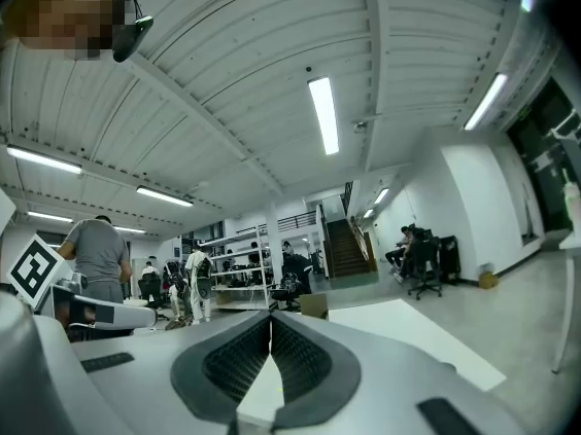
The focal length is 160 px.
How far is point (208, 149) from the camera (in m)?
2.137
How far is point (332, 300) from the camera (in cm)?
298.3
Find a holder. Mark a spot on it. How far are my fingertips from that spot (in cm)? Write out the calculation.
Where the fingertips would meet: pixel (261, 309), depth ≈ 10.7 cm
Holder: pixel (311, 305), depth ≈ 42.6 cm
Forward = object depth - fingertip depth = 42.6 - 10.7 = 31.9 cm
Right of the fingertips ≈ 12.7 cm
Down from the fingertips ≈ 15.1 cm
Straight-line distance = √(forward² + right² + down²) = √(31.9² + 12.7² + 15.1²) = 37.5 cm
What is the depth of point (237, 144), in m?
2.022
